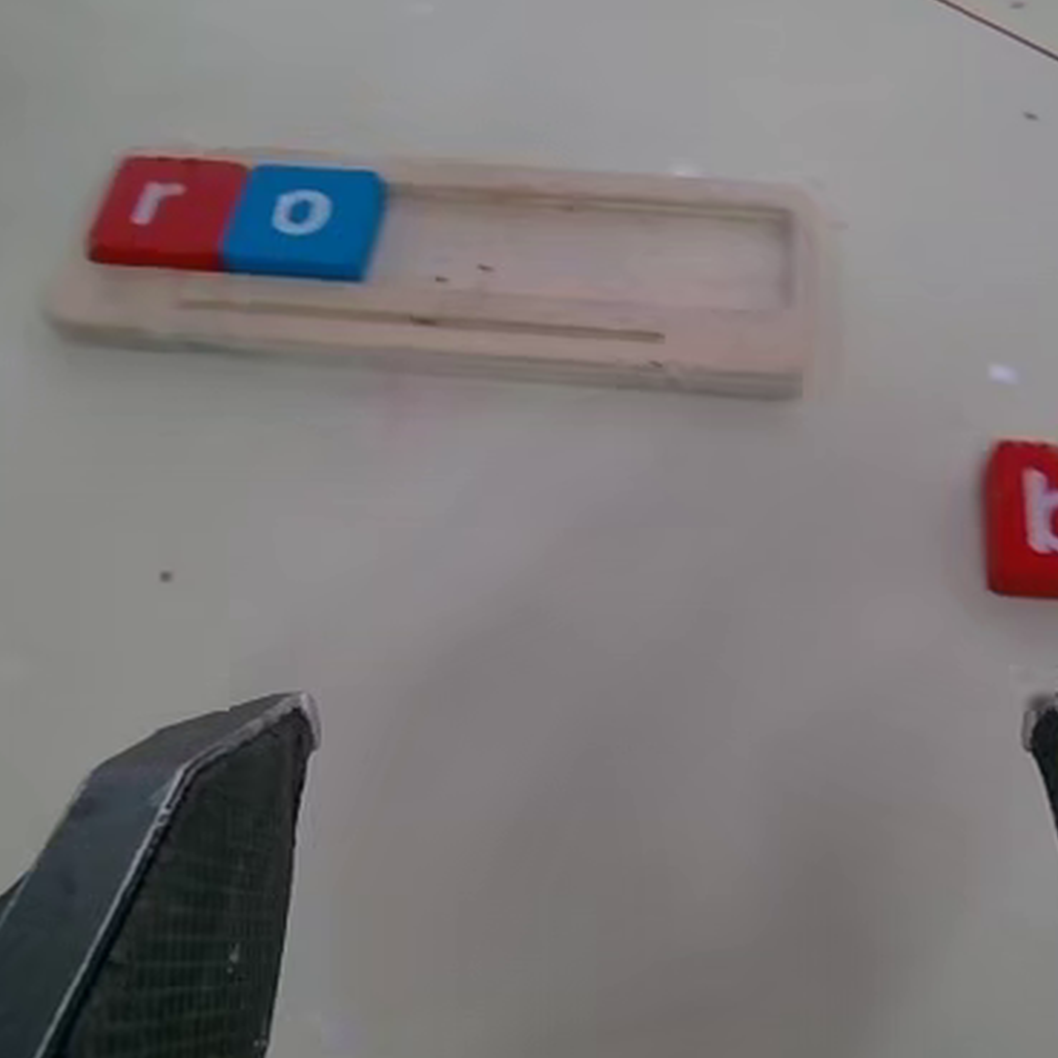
The small blue block near (x=305, y=222) is the destination. Which way should the wooden tray near (x=617, y=279) be pushed: left or right?
1: left 2: right
1

is the small blue block near (x=305, y=222) narrow enough for a gripper opening of 1.6cm?
1: Yes 2: No
2

